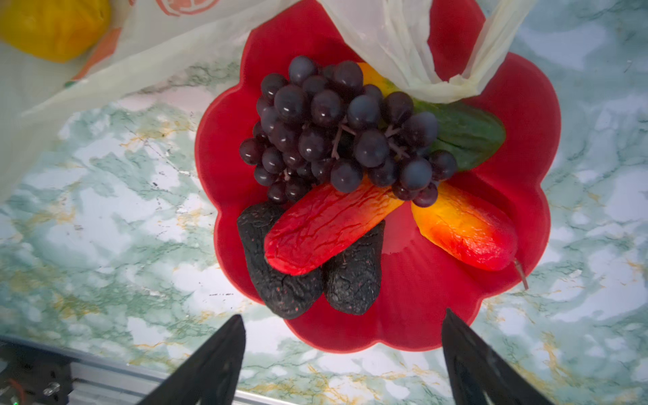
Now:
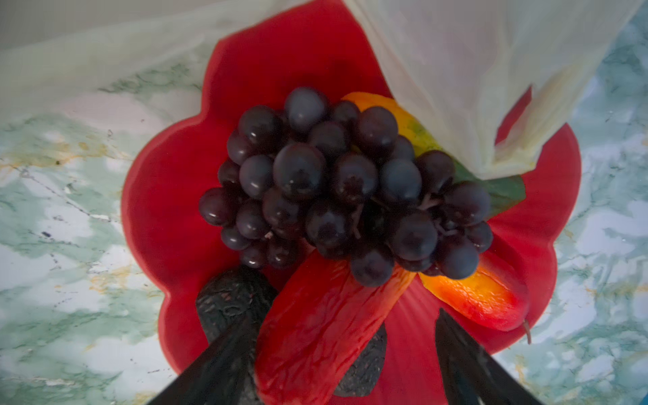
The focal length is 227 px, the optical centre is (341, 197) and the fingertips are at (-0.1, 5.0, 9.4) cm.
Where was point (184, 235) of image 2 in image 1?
[231, 175]
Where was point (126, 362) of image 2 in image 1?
[196, 284]
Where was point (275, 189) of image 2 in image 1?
[279, 122]
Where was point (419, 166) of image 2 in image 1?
[381, 102]
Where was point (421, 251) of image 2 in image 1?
[376, 158]
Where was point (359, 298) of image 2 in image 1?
[339, 204]
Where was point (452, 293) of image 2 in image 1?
[440, 233]
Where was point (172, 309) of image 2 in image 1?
[222, 224]
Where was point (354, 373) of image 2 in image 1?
[349, 287]
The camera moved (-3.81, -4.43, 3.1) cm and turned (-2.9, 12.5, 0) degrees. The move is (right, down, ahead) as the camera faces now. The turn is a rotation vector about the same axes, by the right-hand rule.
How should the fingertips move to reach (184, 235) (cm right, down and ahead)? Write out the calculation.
In image 1: (231, 175)
Lens distortion: small
With the camera's turn undone = (231, 175) rotated by (2.9, -12.5, 0) degrees = (160, 159)
Disparity in y = 159 − 235 = -76 px
Pixels from centre = 159 − 197 = -38 px
Depth = (focal length × move down − pixels from centre × move ahead) / disparity = (227 × (-4.43) − (-38) × 3.1) / (-76) = (-1005.61 − (-117.8)) / (-76) = -887.81 / (-76) = 11.7 cm
Right of the camera = (x − centre x) × depth / focal length = (184 − 341) × 11.7 / 227 = -8.1 cm
Down from the camera = (y − centre y) × depth / focal length = (235 − 197) × 11.7 / 227 = 2.0 cm
Offset = (right, down, depth) − fingertips = (-8.1, 2.0, 11.7) − (-0.1, 5.0, 9.4) = (-8.0, -3.0, 2.3) cm
Between the fingers? no
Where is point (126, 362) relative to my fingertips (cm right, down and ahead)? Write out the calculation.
In image 1: (196, 284)
Lens distortion: small
With the camera's turn undone = (196, 284) rotated by (2.9, -12.5, 0) degrees = (118, 286)
Disparity in y = 286 − 362 = -76 px
Pixels from centre = 286 − 197 = 89 px
Depth = (focal length × move down − pixels from centre × move ahead) / disparity = (227 × (-4.43) − 89 × 3.1) / (-76) = (-1005.61 − 275.9) / (-76) = -1281.51 / (-76) = 16.9 cm
Right of the camera ≈ -16.1 cm
Down from the camera ≈ 11.6 cm
Offset = (right, down, depth) − fingertips = (-16.1, 11.6, 16.9) − (-0.1, 5.0, 9.4) = (-16.0, 6.6, 7.5) cm
Between the fingers? no
